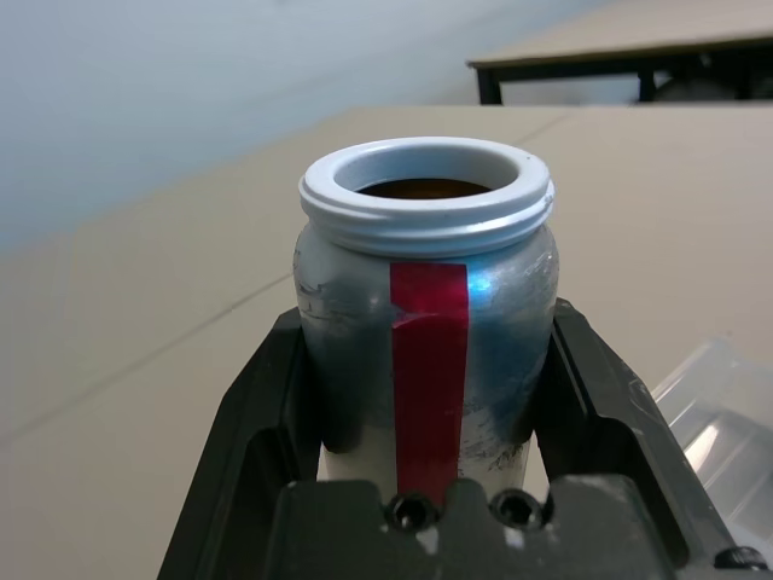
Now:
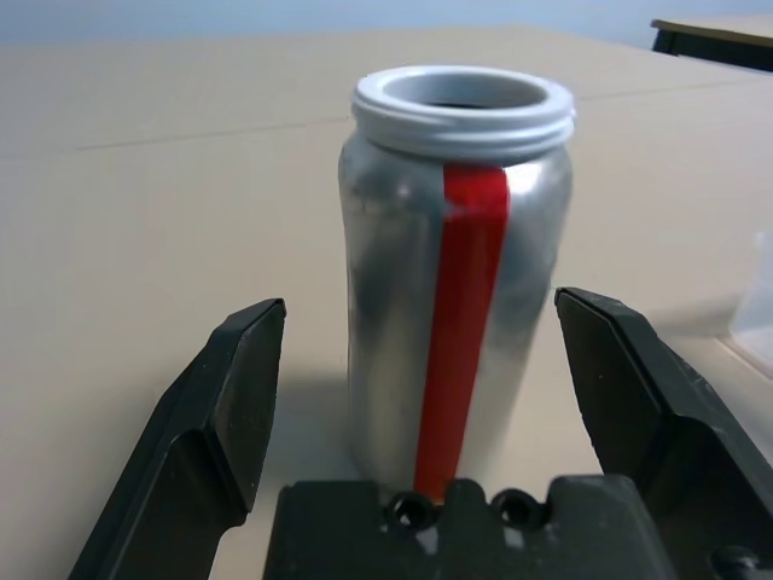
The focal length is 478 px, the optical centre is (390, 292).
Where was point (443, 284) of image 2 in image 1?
moved
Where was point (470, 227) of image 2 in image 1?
moved
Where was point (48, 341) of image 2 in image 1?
out of view
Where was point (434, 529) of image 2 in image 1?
on the gripper
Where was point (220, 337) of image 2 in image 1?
on the gripper
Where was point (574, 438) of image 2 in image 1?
out of view
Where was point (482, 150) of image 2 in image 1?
moved
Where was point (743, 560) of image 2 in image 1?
on the gripper
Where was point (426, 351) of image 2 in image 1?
moved
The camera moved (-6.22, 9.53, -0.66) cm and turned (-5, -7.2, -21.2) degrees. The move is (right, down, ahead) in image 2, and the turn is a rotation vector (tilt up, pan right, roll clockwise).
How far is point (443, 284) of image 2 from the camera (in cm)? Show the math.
Match in image 1: it moved, so can't triangulate
Depth by eye ≈ 9.0 cm
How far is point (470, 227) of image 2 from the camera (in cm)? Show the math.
Match in image 1: it moved, so can't triangulate
Depth by eye ≈ 8.4 cm
